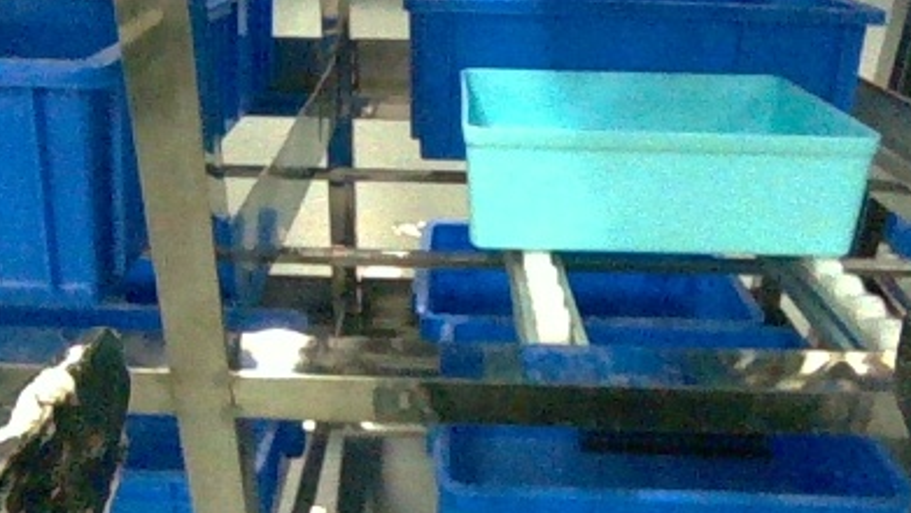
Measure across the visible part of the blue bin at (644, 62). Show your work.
Actual span ≈ 45.1 cm
Endpoints: (411, 62), (858, 62)
Span in the image = 858 - 411 = 447 px
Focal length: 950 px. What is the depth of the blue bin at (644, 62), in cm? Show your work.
Depth = focal length · actual span / span in the image = 950 · 45.1 / 447 = 95.9 cm
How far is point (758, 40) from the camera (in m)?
0.944
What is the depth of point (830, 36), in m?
0.941
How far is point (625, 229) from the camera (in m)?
0.739
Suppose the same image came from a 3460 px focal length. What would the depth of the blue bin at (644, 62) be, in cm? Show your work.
Depth = focal length · actual span / span in the image = 3460 · 45.1 / 447 = 349.1 cm
